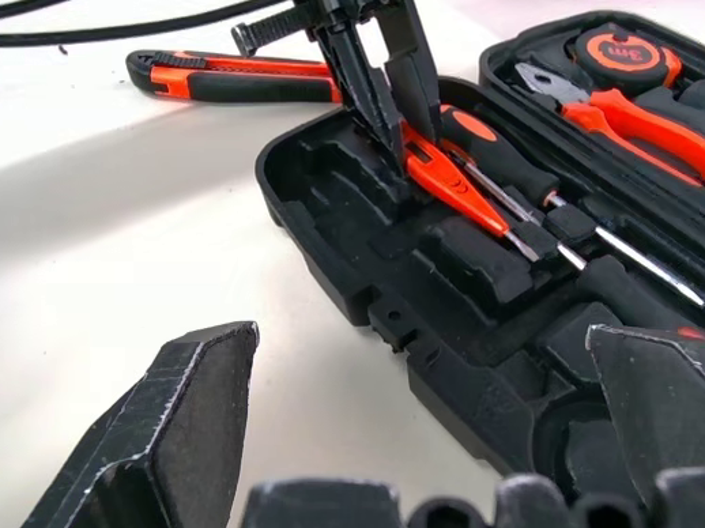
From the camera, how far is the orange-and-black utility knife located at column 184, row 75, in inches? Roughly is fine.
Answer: 13 inches
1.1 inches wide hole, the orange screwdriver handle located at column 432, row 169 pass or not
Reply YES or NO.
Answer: YES
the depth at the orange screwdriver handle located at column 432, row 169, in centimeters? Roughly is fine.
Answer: 26 centimeters
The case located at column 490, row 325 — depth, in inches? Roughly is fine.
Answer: 9 inches
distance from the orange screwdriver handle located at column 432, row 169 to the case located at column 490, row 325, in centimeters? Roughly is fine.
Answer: 8 centimeters
